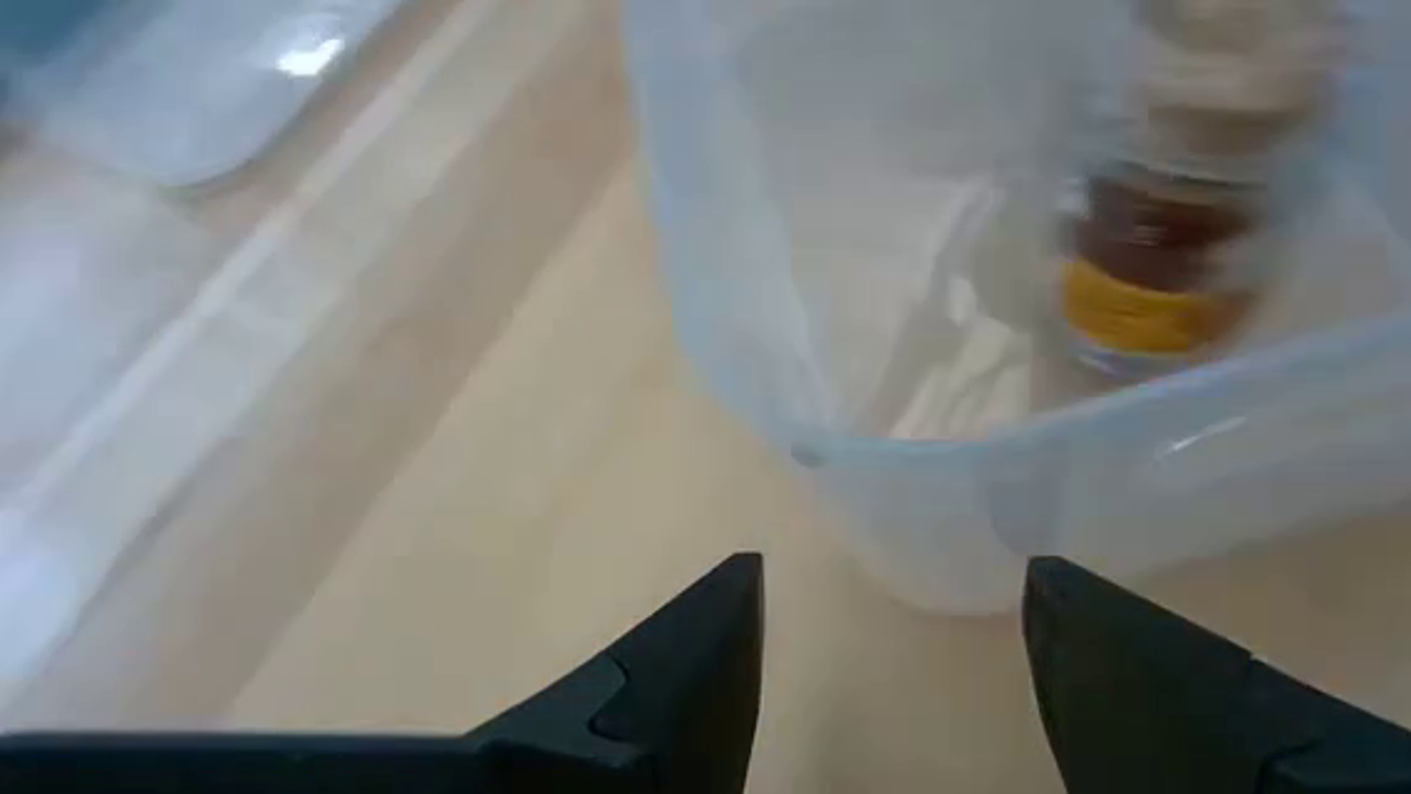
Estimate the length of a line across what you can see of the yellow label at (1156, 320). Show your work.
Real size ≈ 2.8 cm
Edges: (1065, 296), (1216, 337)
Apparent size = √((1216 − 1065)² + (337 − 296)²) = 156 px
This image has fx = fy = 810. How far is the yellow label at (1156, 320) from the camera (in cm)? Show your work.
Distance from the camera = focal length × real size ÷ apparent size = 810 × 2.8 ÷ 156 = 14.5 cm
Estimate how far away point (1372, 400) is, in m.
0.14
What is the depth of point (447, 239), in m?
0.21
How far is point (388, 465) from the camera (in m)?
0.18
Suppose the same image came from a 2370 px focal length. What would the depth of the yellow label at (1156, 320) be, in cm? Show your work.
Distance from the camera = focal length × real size ÷ apparent size = 2370 × 2.8 ÷ 156 = 42.5 cm
